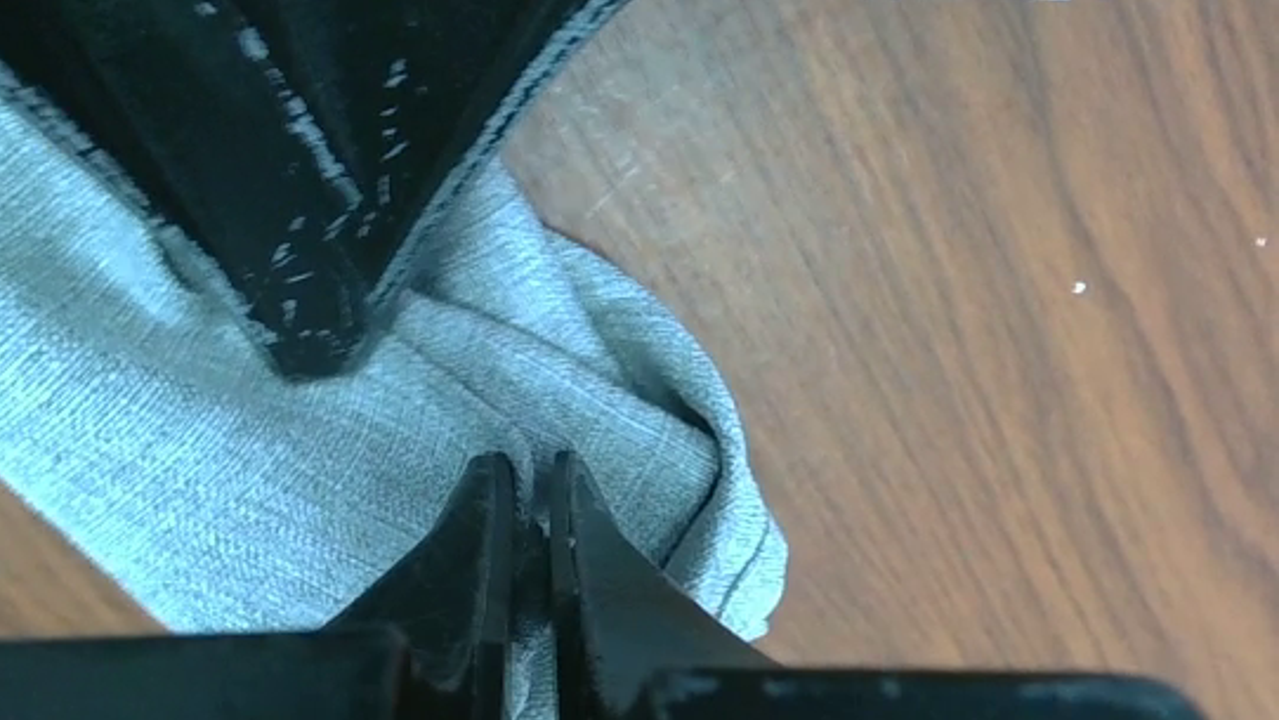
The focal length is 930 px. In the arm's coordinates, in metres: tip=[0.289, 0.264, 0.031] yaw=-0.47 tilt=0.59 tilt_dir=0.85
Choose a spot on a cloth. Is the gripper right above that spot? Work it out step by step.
Cloth: at (1, 282)
Where the gripper would land: (516, 430)
Offset right in the picture: about -0.074 m
Offset up in the picture: about 0.035 m
Picture right, in the arm's axes = (cos(yaw), sin(yaw)) = (cos(-0.47), sin(-0.47)) = (0.892, -0.453)
Picture up, in the arm's axes = (-sin(yaw), cos(yaw)) = (0.453, 0.892)
Move = offset right * picture right + offset up * picture up = -0.074 * (0.892, -0.453) + 0.035 * (0.453, 0.892) = (-0.050, 0.065) m
Target = tip + move = (0.289, 0.264) + (-0.050, 0.065) = (0.239, 0.329) m
Length of the move = sqrt((-0.050)^2 + 0.065^2) = 0.082 m
Lined up (within 0.02 m)? 0.082 >= 0.02, so no
